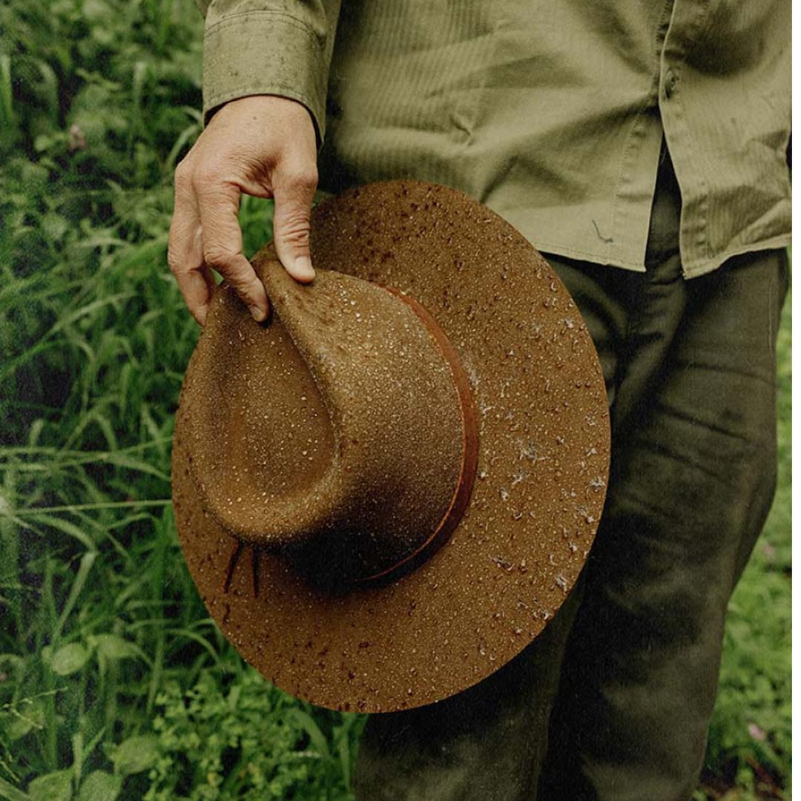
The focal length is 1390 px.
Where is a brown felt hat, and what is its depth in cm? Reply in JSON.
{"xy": [392, 453], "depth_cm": 95.5}
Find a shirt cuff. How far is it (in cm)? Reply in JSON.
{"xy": [264, 61], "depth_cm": 101.4}
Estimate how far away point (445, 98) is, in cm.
106.1
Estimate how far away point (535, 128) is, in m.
1.046
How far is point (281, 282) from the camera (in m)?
0.974
